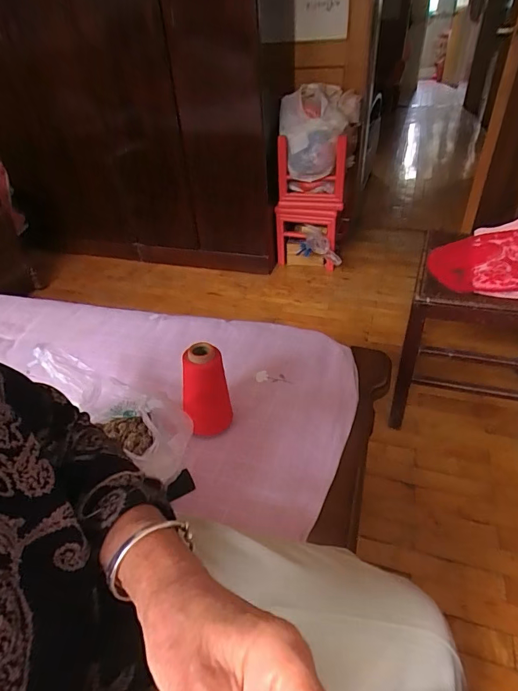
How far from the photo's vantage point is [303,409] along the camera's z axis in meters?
0.700

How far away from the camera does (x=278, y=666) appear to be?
0.593 feet

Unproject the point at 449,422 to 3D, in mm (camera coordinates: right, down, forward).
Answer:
(552, 223, 1159)

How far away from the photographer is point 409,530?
0.954 metres

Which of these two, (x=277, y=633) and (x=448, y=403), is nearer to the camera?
(x=277, y=633)

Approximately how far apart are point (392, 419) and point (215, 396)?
0.753 m

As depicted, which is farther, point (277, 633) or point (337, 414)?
point (337, 414)

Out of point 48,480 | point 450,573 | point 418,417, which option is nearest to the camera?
point 48,480

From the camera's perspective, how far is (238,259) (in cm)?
180.5

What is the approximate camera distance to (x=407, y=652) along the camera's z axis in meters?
0.367

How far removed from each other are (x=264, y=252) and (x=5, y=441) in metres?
1.684

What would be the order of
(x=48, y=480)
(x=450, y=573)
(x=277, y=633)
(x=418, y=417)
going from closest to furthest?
1. (x=277, y=633)
2. (x=48, y=480)
3. (x=450, y=573)
4. (x=418, y=417)

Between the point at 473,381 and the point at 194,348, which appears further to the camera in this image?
the point at 473,381

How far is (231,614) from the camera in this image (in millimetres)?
202

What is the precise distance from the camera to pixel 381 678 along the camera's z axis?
35.5cm

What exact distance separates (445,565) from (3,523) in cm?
94.5

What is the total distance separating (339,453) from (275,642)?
488 mm

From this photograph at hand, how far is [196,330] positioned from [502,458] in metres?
0.861

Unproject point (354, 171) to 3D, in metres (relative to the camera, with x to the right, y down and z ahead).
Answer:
(0.376, -0.687, 1.575)

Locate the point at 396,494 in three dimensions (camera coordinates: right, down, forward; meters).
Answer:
(0.352, 0.380, 1.020)

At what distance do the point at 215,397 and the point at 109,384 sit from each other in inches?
7.16

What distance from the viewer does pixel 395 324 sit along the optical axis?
1482 millimetres

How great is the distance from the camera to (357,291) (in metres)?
1.656
